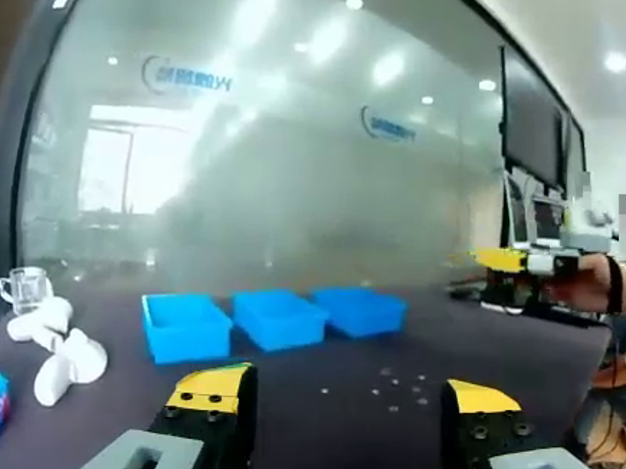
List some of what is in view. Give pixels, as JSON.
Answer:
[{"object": "glass cup", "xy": [23, 287]}]

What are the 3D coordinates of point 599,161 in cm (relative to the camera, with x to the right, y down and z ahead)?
(313.8, -85.5, 220.2)

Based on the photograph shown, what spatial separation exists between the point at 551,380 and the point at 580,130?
12.009 feet

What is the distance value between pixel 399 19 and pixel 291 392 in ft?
4.046

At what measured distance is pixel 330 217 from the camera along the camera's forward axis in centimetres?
86.9

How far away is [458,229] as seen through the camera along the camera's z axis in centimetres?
117.5

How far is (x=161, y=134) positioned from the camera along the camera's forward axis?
62.8 cm

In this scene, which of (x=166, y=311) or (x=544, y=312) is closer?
(x=166, y=311)

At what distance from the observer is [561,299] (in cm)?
29.0

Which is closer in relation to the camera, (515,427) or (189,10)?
(515,427)

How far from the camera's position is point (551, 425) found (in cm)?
20.1

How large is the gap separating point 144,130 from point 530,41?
239.3 centimetres

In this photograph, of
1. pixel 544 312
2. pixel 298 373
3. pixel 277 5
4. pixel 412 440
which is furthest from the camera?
pixel 277 5

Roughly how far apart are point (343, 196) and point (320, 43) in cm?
47.7

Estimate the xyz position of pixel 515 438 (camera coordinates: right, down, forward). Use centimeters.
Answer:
(5.1, 5.4, 5.4)

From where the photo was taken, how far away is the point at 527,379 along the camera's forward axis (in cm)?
31.2

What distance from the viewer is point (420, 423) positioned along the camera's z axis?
0.837ft

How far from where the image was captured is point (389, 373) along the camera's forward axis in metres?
0.374
